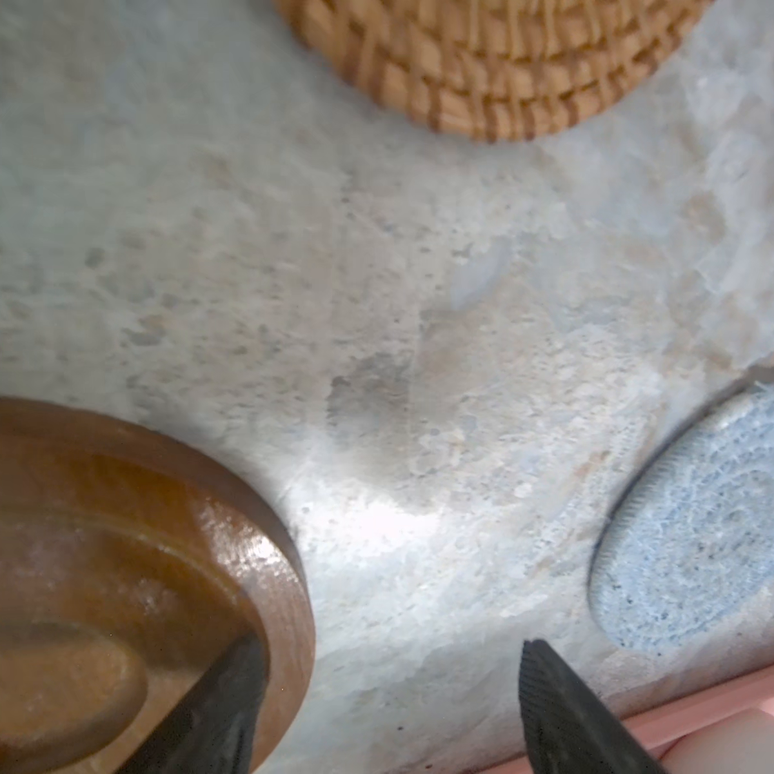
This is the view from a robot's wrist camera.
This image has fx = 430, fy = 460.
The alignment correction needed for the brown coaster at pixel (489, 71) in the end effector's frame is 1.6 centimeters right and 10.2 centimeters up.
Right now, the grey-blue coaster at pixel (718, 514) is 12.2 centimeters from the gripper tips.
